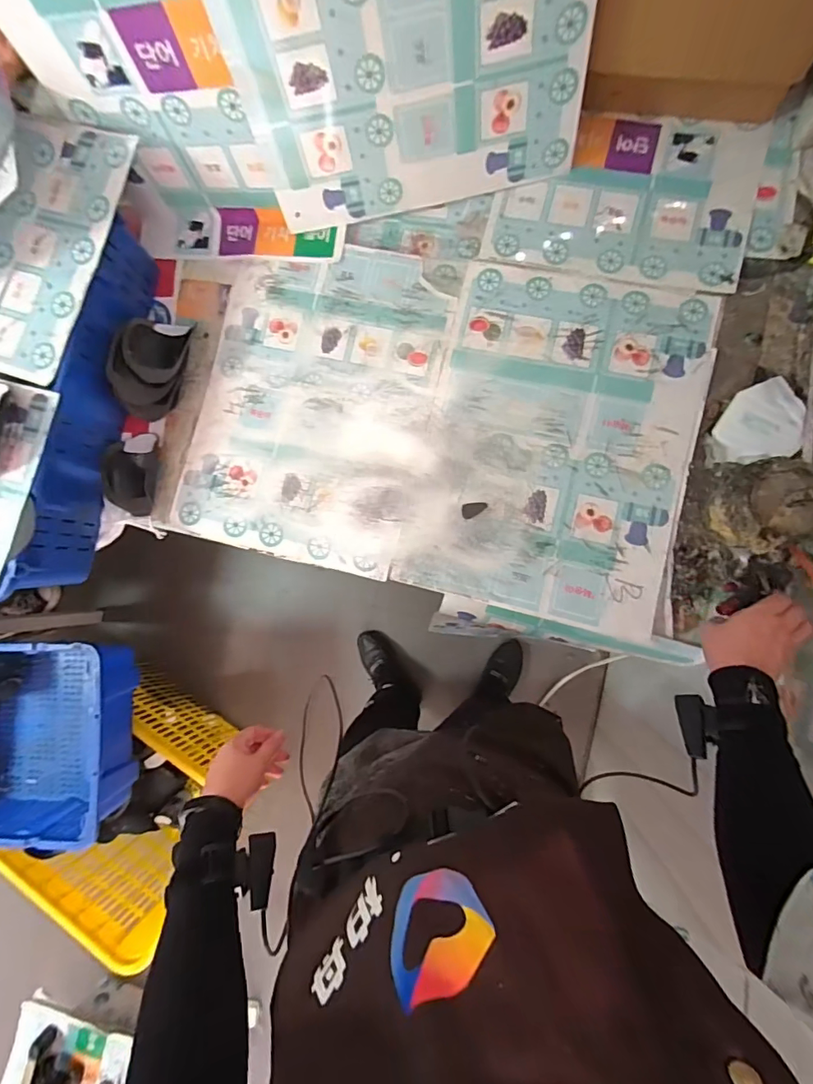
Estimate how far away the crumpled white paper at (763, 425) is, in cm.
69.5
